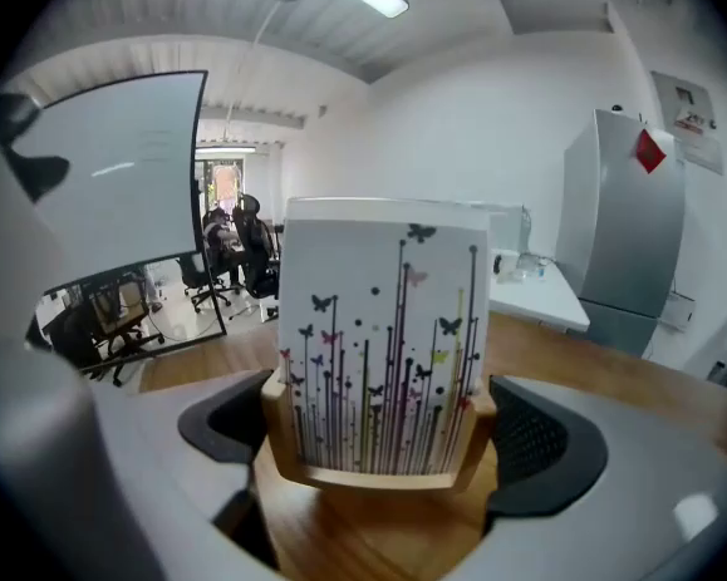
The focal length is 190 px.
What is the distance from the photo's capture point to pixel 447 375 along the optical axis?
77 millimetres

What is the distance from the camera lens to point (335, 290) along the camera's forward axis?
0.080 m

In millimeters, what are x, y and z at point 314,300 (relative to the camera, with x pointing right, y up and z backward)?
(-21, -4, -81)

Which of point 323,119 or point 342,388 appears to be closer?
point 342,388

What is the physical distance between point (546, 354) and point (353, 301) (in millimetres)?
350

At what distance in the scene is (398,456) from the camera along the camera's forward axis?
81 millimetres

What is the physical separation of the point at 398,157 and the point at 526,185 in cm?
124.2

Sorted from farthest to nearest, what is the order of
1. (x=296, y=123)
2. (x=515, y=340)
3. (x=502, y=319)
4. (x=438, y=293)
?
(x=296, y=123)
(x=502, y=319)
(x=515, y=340)
(x=438, y=293)

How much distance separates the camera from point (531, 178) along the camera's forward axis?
0.913 m

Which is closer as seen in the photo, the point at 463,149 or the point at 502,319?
the point at 502,319

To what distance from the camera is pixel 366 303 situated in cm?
7.9

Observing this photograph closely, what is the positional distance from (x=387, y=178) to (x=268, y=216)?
3358mm

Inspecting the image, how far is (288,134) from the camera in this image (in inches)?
126.05

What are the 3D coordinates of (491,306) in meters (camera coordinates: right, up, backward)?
(0.309, -0.041, -0.401)

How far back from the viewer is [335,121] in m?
2.232

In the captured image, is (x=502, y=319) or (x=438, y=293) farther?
(x=502, y=319)

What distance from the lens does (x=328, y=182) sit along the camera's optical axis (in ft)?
8.674

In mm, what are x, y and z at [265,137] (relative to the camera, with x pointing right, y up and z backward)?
(-2179, 3297, -3217)

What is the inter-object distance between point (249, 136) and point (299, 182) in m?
1.772

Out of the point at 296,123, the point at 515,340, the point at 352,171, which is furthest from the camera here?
the point at 296,123

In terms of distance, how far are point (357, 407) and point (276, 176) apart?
502.2 centimetres

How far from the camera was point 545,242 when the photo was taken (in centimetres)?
96.2

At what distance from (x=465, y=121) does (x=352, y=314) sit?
1917mm
